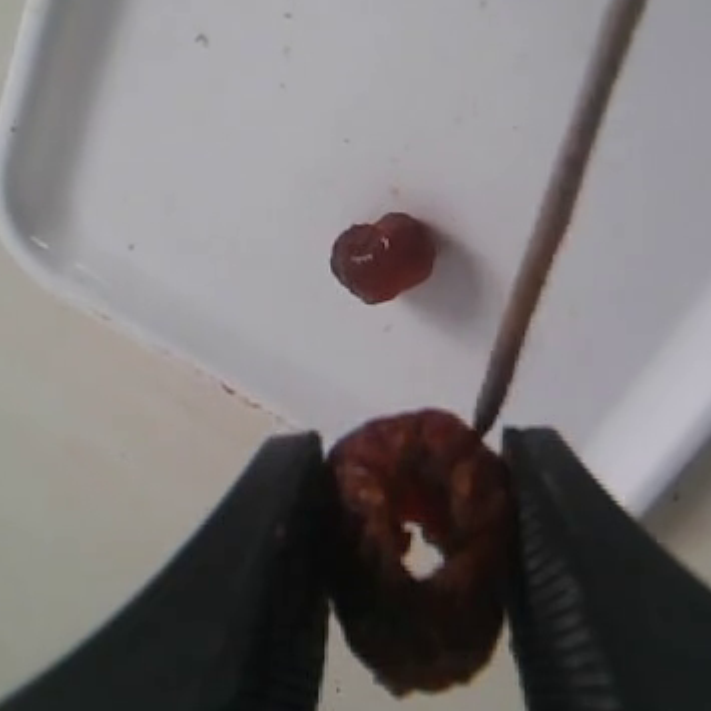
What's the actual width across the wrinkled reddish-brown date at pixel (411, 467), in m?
about 0.019 meters

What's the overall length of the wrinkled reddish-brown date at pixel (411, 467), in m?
about 0.030 meters

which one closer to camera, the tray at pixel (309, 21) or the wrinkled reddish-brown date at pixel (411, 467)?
the wrinkled reddish-brown date

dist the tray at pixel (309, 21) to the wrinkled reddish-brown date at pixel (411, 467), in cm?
about 14.3 centimeters

